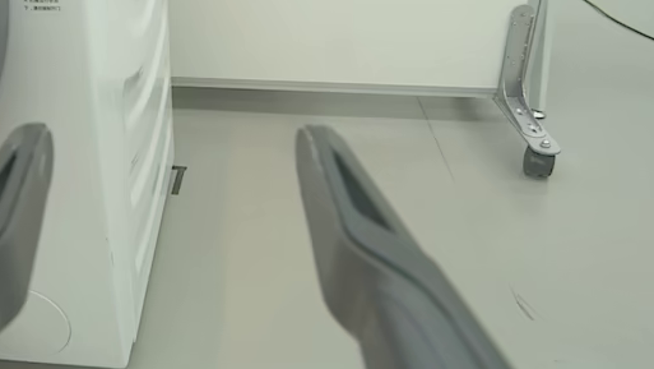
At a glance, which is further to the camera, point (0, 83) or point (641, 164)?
point (641, 164)

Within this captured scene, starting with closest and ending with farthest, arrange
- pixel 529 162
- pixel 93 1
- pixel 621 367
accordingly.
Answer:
1. pixel 93 1
2. pixel 621 367
3. pixel 529 162

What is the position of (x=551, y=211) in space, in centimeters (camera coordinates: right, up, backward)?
(29.8, -3.4, -98.2)

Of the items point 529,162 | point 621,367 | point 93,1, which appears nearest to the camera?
point 93,1

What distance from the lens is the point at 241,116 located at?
3.869 ft

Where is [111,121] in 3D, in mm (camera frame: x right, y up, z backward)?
(-178, 52, -501)

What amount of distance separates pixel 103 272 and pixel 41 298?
0.226 feet

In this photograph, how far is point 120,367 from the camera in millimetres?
626

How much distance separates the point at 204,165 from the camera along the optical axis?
102.3cm

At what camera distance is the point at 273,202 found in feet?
3.11

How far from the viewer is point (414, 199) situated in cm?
98.0

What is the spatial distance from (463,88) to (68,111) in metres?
0.79

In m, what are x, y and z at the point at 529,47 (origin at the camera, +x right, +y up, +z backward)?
(0.303, 0.214, -1.073)

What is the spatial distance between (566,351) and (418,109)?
57.8cm

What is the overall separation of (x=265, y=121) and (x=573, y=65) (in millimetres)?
684

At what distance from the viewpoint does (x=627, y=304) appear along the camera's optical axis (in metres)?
0.84

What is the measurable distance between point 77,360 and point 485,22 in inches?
30.99

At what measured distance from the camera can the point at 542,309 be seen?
81.6 cm

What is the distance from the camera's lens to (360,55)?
42.23 inches

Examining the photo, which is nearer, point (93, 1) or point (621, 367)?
point (93, 1)

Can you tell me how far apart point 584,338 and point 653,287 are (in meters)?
0.14

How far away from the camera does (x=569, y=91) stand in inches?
52.74
